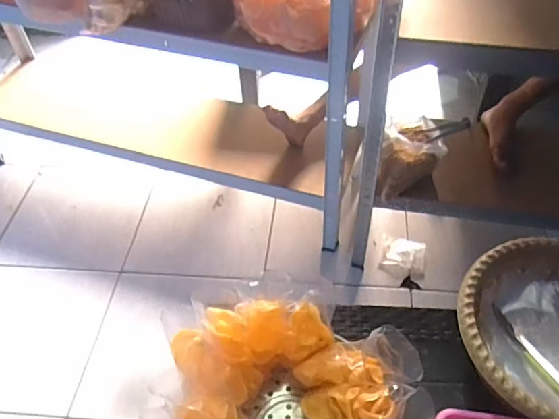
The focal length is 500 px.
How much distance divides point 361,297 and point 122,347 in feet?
2.08

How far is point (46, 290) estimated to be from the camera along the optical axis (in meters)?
1.43

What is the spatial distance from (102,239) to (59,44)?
80.9cm

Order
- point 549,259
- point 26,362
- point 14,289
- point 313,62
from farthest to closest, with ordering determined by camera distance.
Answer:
point 14,289 > point 26,362 > point 313,62 > point 549,259

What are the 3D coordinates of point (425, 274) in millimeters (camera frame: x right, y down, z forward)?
(416, 184, 1402)

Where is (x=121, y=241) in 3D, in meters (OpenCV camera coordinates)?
(-0.472, 0.098, 1.519)

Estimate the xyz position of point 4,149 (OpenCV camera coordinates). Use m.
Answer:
(-0.959, -0.208, 1.802)

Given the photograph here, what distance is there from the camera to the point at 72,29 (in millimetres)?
1213

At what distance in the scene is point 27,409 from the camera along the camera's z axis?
1.18 meters

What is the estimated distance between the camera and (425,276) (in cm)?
139.7

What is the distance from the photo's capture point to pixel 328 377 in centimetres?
67.4

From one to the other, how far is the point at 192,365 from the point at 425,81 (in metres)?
1.72

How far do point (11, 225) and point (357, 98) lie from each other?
3.743 feet

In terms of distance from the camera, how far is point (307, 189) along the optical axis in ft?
4.41

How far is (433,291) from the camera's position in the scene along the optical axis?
135.4 centimetres

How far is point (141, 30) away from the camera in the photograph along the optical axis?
112.5 cm

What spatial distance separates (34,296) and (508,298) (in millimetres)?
1229

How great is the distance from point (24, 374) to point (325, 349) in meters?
0.92

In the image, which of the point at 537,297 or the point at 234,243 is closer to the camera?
the point at 537,297

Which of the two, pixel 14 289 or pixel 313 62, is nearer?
pixel 313 62

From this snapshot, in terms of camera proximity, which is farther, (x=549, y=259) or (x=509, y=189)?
(x=509, y=189)

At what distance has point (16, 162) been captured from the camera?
1.79 m

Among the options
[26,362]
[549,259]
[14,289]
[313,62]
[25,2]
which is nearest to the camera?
[549,259]
